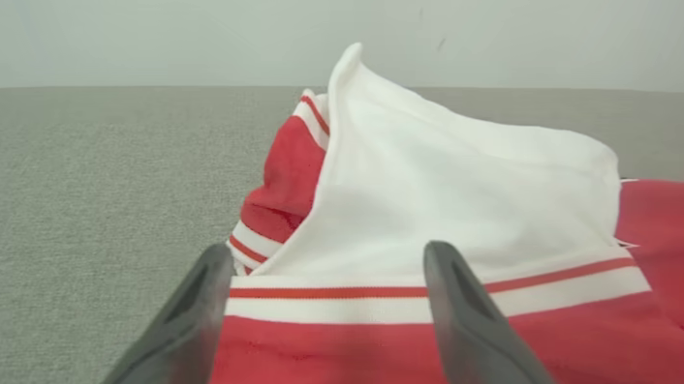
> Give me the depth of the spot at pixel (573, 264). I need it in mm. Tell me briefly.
The depth of the spot at pixel (573, 264) is 171 millimetres.
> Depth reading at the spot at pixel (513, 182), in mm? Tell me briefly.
The distance between the lens and the spot at pixel (513, 182) is 182 millimetres.
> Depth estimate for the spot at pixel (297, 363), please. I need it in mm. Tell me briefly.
Looking through the camera, the spot at pixel (297, 363) is about 147 millimetres away.
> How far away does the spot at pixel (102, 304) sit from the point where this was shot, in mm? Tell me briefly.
From the viewpoint of this photo, the spot at pixel (102, 304) is 189 millimetres away.
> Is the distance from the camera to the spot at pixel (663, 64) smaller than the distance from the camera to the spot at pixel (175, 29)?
no
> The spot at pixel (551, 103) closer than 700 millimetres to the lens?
yes
